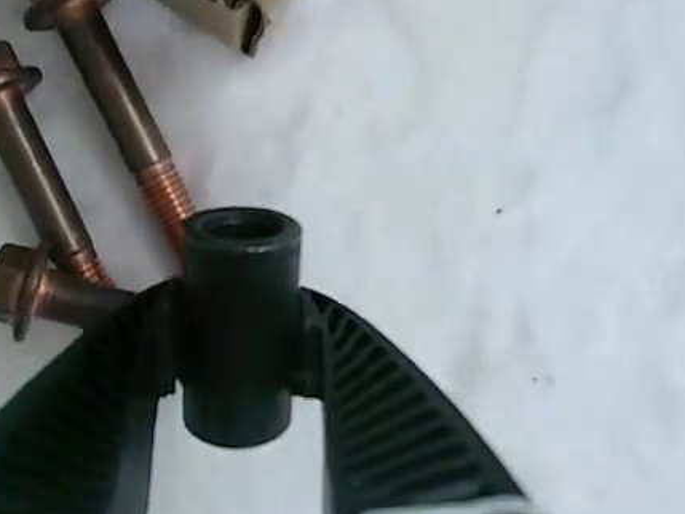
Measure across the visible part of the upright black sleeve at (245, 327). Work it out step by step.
Physical size ≈ 1.9 cm
Opposite edges: (186, 327), (302, 327)
Size in pixels = 302 - 186 = 116 px
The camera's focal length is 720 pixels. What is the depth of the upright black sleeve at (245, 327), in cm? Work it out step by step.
Depth = focal length × physical size / size in pixels = 720 × 1.9 / 116 = 11.8 cm
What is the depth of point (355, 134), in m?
0.163
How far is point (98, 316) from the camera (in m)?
0.147
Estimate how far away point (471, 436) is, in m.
0.095
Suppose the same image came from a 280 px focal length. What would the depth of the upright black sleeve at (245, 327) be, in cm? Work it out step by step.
Depth = focal length × physical size / size in pixels = 280 × 1.9 / 116 = 4.6 cm
